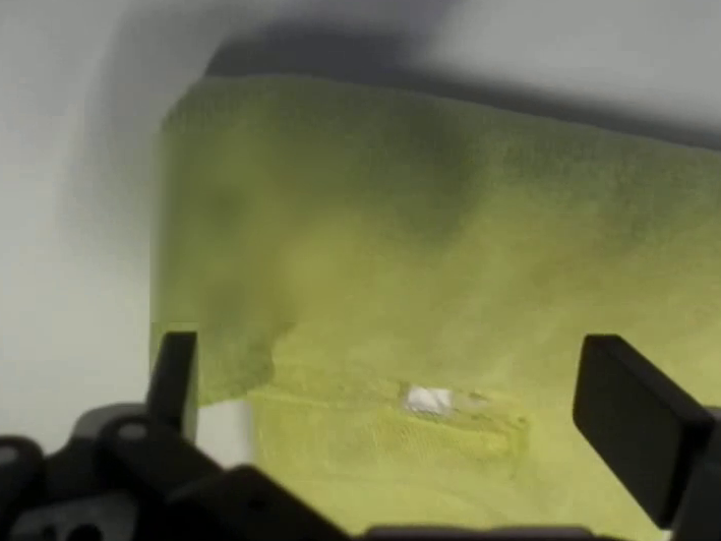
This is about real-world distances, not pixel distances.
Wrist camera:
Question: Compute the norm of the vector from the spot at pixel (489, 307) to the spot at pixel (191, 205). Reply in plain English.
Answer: Just about 3.9 inches.

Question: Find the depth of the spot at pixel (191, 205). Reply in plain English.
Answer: Roughly 7.6 inches from the viewpoint.

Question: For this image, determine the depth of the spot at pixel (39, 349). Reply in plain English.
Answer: Maybe 10.1 inches.

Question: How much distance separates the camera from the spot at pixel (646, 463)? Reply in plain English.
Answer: It's about 5.7 inches away.

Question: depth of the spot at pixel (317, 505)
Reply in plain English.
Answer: Approximately 12.3 inches.

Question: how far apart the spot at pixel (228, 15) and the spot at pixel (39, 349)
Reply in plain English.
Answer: It comes to 5.6 inches.

